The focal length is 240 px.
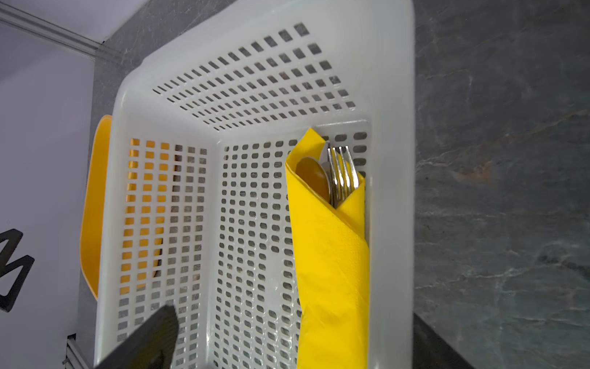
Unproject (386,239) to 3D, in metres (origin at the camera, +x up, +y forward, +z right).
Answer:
(-0.018, 0.087, 0.031)

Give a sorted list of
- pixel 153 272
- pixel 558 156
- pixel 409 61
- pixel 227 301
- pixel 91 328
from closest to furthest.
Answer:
1. pixel 409 61
2. pixel 558 156
3. pixel 153 272
4. pixel 227 301
5. pixel 91 328

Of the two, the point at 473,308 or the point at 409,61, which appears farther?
the point at 473,308

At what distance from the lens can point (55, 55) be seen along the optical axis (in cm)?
58.5

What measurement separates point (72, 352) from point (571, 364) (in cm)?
90.1

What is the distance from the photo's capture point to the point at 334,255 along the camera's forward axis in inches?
6.93

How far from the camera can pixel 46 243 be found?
0.581 metres

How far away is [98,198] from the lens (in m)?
0.400

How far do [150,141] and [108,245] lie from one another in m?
0.099

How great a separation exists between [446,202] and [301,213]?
9.7 cm

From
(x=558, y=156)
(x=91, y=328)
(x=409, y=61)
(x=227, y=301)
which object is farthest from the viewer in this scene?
(x=91, y=328)

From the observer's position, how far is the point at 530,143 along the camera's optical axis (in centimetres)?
14.4

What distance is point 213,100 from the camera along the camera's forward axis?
21.0cm

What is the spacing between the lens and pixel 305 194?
0.183m

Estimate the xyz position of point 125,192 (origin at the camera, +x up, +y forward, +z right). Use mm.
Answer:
(-7, 225, -161)

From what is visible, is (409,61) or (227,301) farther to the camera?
(227,301)

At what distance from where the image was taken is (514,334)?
0.478 feet

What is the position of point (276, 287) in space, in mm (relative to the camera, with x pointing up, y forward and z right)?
(-92, 235, -18)

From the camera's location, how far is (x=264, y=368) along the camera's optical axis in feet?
0.773

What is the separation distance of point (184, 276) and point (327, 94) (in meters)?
0.233

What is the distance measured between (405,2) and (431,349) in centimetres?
10.3

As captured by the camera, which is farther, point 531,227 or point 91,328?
point 91,328

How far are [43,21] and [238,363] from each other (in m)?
0.819
